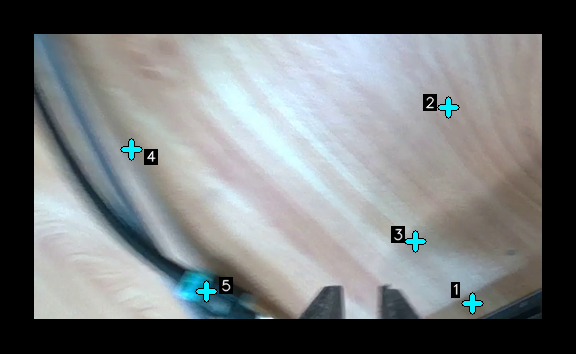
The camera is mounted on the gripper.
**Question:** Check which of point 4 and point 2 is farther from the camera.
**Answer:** Point 4 is further.

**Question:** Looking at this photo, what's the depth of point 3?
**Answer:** Depth: 16.0 cm.

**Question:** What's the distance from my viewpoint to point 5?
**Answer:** I'd say 19.7 cm.

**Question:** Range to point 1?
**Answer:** Approximately 15.7 cm.

